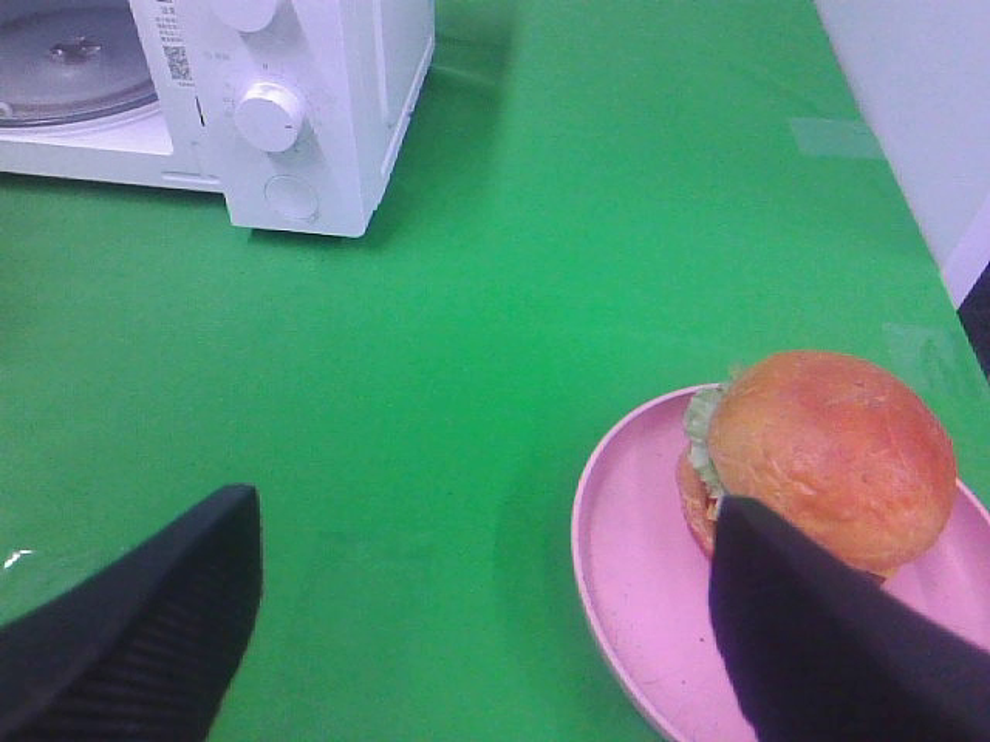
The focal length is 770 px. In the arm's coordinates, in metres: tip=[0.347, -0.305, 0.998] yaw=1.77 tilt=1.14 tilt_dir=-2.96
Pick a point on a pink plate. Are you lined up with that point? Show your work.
Pink plate: at (634, 541)
Spot straight below the gripper: below the image
Error right in the image: about 0.082 m
Error up in the image: about 0.132 m
Image right, in the arm's axes = (cos(yaw), sin(yaw)) = (cos(1.77), sin(1.77)) = (-0.198, 0.980)
Image up, in the arm's axes = (-sin(yaw), cos(yaw)) = (-0.980, -0.198)
Move = error right * image right + error up * image up = 0.082 * (-0.198, 0.980) + 0.132 * (-0.980, -0.198) = (-0.146, 0.054) m
Target = tip + move = (0.347, -0.305) + (-0.146, 0.054) = (0.201, -0.251) m
Distance to move = sqrt((-0.146)^2 + 0.054^2) = 0.156 m
Lined up (within 0.02 m)? 0.156 >= 0.02, so no
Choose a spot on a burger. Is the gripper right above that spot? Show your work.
Burger: at (820, 456)
Spot straight below the gripper: below the image
Error right in the image: about 0.136 m
Error up in the image: about 0.117 m
Image right, in the arm's axes = (cos(yaw), sin(yaw)) = (cos(1.77), sin(1.77)) = (-0.198, 0.980)
Image up, in the arm's axes = (-sin(yaw), cos(yaw)) = (-0.980, -0.198)
Move = error right * image right + error up * image up = 0.136 * (-0.198, 0.980) + 0.117 * (-0.980, -0.198) = (-0.142, 0.110) m
Target = tip + move = (0.347, -0.305) + (-0.142, 0.110) = (0.205, -0.195) m
Distance to move = sqrt((-0.142)^2 + 0.110^2) = 0.180 m
Lined up (within 0.02 m)? 0.180 >= 0.02, so no
